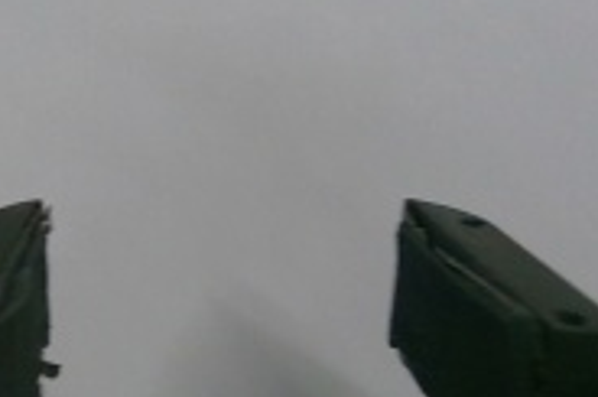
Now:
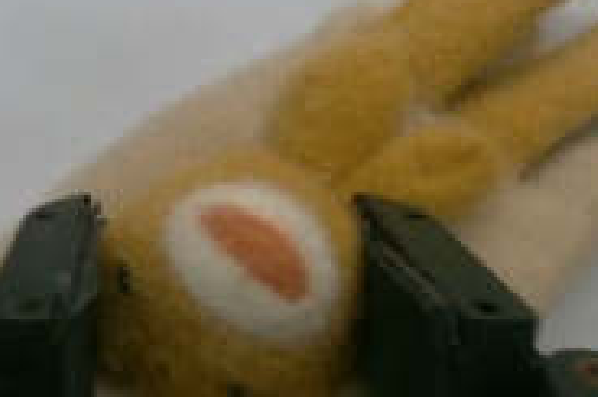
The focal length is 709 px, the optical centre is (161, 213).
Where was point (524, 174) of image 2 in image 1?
out of view
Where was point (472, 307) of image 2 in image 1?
on the gripper
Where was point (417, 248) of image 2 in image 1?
on the gripper
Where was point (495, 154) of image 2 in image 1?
out of view
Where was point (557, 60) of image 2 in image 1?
out of view
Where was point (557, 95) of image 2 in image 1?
out of view
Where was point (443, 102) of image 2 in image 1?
out of view
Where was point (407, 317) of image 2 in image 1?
on the gripper
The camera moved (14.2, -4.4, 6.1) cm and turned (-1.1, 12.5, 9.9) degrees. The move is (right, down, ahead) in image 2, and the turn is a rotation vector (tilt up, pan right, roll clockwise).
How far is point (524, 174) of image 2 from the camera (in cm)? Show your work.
Match in image 1: out of view, so can't triangulate
Depth by eye ≈ 11.1 cm
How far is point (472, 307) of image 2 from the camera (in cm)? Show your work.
Match in image 1: it moves with the camera, so can't triangulate
Depth by eye ≈ 7.2 cm
